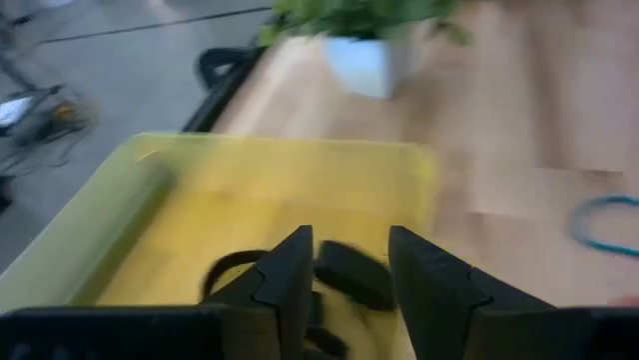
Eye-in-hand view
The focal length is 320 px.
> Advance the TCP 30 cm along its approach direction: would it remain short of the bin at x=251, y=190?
No.
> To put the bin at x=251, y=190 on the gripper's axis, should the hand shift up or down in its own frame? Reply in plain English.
You'd move down.
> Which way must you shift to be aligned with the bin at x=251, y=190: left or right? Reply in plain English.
The bin at x=251, y=190 lies to the gripper's left.
